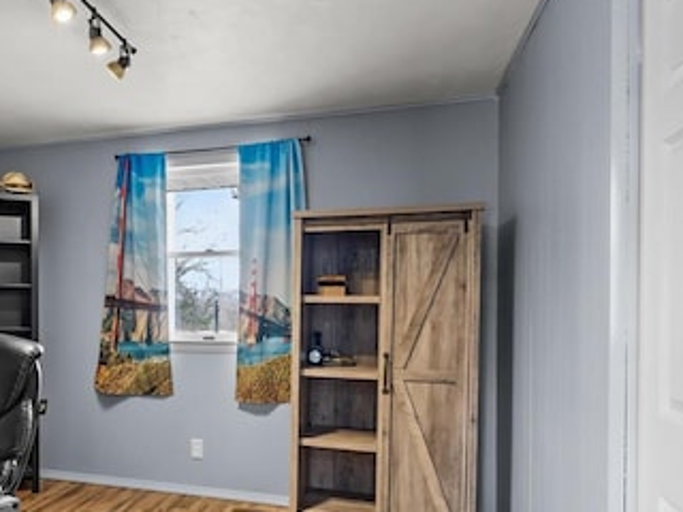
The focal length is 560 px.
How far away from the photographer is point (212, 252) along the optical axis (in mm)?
3711

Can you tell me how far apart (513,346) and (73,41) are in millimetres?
2648

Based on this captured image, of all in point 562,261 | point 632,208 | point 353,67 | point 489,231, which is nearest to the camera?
point 632,208

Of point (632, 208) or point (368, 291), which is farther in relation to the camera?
point (368, 291)

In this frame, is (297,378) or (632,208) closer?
(632,208)

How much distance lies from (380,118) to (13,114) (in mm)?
2340

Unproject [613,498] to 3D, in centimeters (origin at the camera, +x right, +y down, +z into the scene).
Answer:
(68, 64, 161)

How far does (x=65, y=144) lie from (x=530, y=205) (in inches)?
123

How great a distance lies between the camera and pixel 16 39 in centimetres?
237

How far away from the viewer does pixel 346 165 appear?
3.64m

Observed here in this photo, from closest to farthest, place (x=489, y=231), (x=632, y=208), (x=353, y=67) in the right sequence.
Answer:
1. (x=632, y=208)
2. (x=353, y=67)
3. (x=489, y=231)

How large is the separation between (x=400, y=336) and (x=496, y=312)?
0.70 metres

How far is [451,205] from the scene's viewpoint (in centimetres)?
298

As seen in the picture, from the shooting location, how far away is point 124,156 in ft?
12.1

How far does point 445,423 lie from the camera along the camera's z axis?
2.98 m

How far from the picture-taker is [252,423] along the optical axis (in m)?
3.54

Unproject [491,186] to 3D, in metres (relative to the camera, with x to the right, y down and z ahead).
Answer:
(0.82, -0.39, 3.56)

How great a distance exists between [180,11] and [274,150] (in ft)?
4.54

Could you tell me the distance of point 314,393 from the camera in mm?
3456

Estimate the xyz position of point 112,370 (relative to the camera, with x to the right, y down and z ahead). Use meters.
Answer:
(-1.61, 0.80, 3.61)

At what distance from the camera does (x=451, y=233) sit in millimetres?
3036

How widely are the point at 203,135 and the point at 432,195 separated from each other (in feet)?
5.03

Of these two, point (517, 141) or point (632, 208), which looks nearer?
point (632, 208)
